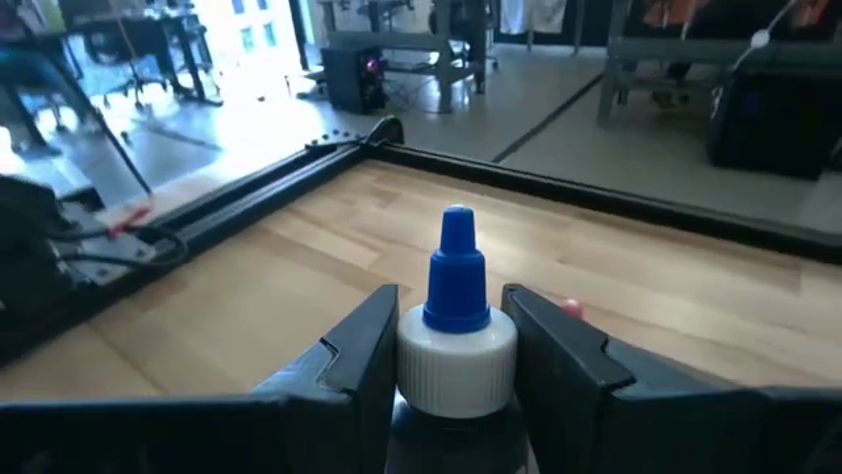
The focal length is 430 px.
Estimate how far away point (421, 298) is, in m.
0.330
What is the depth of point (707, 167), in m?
2.365
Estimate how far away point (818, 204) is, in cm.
200.7
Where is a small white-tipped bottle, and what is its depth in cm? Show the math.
Location: (457, 423)
Opposite edges: (397, 339), (516, 339)
Size in the image = 516 - 397 = 119 px
True size: about 2.4 cm
Depth = focal length * true size / size in the image = 430 * 2.4 / 119 = 8.7 cm
